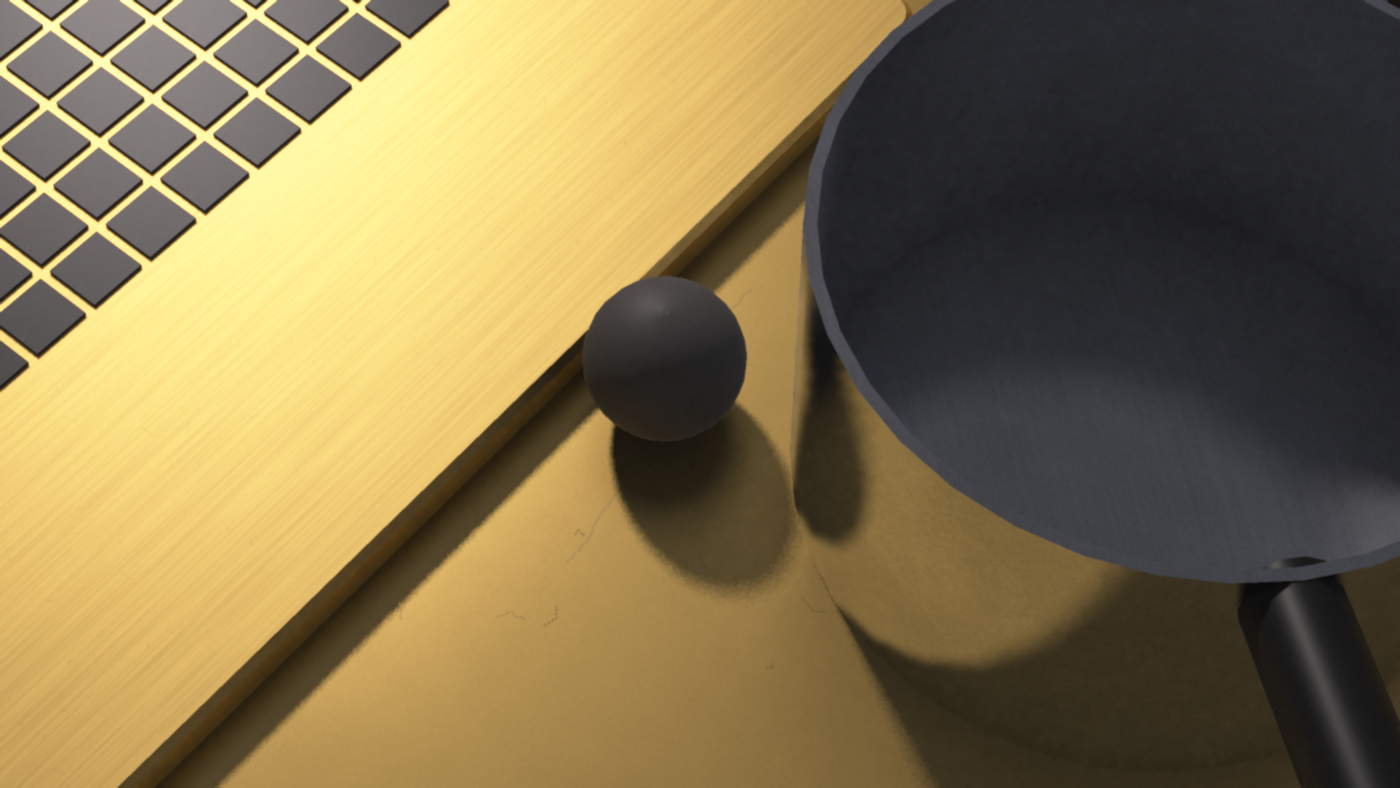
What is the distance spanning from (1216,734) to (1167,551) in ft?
0.190

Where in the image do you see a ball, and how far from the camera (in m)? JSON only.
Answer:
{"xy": [664, 358], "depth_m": 0.613}

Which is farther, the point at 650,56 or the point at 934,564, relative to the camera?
the point at 650,56

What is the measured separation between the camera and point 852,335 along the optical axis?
65.7 centimetres

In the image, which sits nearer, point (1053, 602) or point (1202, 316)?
point (1053, 602)

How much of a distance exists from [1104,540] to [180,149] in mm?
255

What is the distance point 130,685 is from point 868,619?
6.65 inches

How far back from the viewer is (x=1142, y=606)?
0.531 metres

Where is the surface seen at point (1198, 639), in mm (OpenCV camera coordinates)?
(103, 51, 540)

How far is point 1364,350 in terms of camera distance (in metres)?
0.659

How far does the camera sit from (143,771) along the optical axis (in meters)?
0.581

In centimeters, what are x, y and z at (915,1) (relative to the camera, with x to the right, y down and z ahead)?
(6.0, -10.8, 72.3)

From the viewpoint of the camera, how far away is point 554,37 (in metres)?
0.697

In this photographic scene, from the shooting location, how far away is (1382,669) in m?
0.590

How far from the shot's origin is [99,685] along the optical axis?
59.0 centimetres

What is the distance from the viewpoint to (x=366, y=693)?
60.4 cm

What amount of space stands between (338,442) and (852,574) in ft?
0.420
